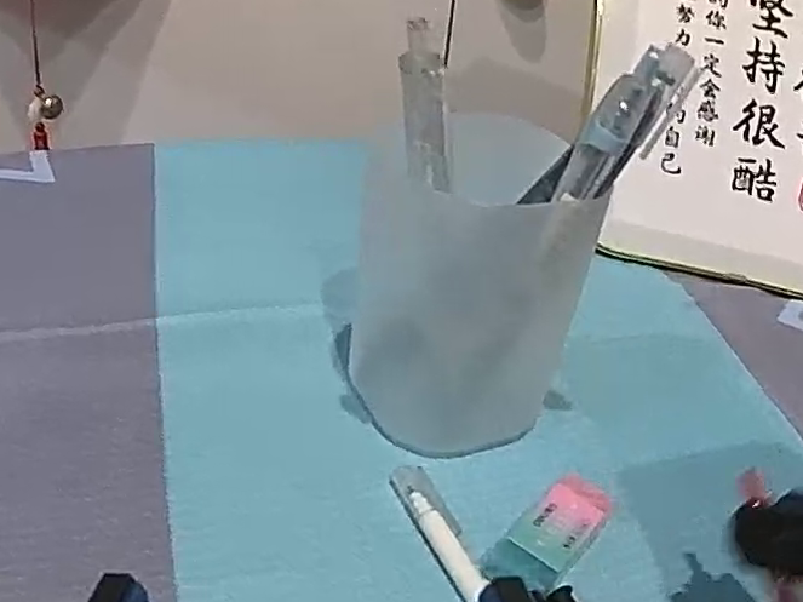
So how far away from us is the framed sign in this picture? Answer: 33.3 centimetres.
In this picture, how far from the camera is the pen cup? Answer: 20.2 centimetres.
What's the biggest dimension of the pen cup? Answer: 11.2 centimetres.
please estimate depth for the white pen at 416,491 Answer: 23.4 centimetres.
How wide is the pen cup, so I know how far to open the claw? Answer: 6.9 centimetres.
